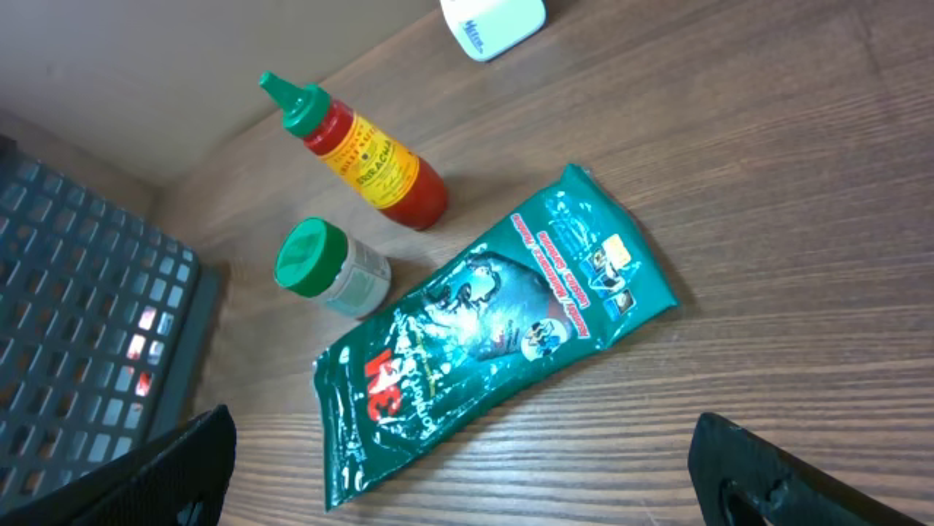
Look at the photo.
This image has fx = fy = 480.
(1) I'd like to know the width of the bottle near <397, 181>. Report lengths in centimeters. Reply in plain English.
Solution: From the image, the width of the bottle near <397, 181> is estimated at 4.7 cm.
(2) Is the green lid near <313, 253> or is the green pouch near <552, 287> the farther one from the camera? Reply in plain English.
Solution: Of the green lid near <313, 253> and the green pouch near <552, 287>, the camera is farther from the green lid.
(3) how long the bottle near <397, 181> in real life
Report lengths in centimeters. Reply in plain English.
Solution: Taking its longest dimension, the bottle near <397, 181> measures about 17.7 cm.
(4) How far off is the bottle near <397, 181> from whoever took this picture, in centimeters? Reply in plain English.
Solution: The distance between the lens and the bottle near <397, 181> is 39.1 cm.
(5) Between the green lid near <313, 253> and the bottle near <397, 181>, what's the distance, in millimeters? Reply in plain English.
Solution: The straight-line distance between the green lid near <313, 253> and the bottle near <397, 181> is 90 mm.
